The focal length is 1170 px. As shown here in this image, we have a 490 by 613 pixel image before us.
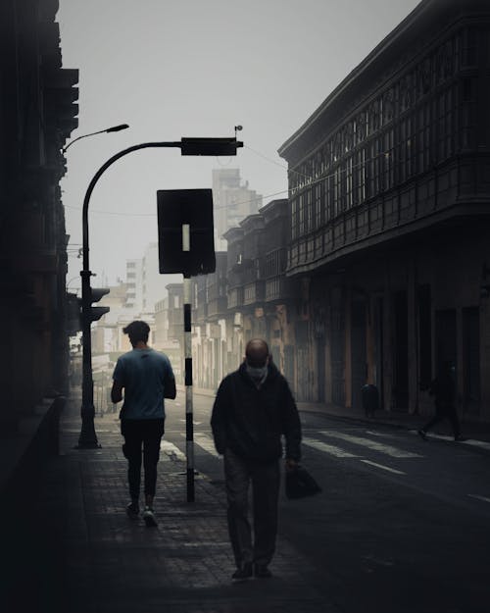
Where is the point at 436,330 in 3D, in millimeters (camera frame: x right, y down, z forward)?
(5438, 668, 33156)

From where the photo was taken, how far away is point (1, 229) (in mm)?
12688

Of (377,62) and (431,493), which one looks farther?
(377,62)

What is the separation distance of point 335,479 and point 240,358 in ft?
202

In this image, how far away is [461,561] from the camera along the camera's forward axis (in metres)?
8.95

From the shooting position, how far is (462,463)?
18094 mm

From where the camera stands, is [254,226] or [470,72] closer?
[470,72]

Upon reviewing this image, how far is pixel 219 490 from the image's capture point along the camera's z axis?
539 inches

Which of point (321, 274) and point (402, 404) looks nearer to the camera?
point (402, 404)

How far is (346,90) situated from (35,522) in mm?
29757

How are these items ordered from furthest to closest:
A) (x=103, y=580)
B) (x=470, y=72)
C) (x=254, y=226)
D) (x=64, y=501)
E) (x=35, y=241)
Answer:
(x=254, y=226)
(x=470, y=72)
(x=35, y=241)
(x=64, y=501)
(x=103, y=580)

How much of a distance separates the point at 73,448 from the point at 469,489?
952 cm

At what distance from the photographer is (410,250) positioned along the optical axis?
1385 inches

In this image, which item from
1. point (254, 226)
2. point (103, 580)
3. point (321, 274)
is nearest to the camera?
point (103, 580)

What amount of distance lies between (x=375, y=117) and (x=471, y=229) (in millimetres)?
8175

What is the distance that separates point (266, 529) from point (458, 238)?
928 inches

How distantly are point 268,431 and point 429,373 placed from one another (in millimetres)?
26116

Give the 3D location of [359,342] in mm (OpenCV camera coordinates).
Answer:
(4147, 1317, 42438)

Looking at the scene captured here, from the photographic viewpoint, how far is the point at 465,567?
870cm

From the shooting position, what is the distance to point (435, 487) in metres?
14.5

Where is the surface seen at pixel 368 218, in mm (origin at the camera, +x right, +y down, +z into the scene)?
(3787, -2694, 35688)

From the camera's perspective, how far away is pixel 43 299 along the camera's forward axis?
99.6 feet

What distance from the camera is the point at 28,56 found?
53.6 ft
